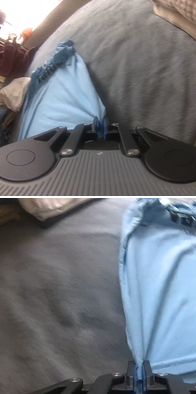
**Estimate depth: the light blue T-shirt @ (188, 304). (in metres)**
~0.239 m

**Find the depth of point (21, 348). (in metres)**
~0.214 m

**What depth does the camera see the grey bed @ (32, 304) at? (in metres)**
~0.253 m

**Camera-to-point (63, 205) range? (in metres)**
~0.393 m

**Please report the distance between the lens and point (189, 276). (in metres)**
~0.285 m

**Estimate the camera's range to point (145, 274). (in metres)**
~0.279 m

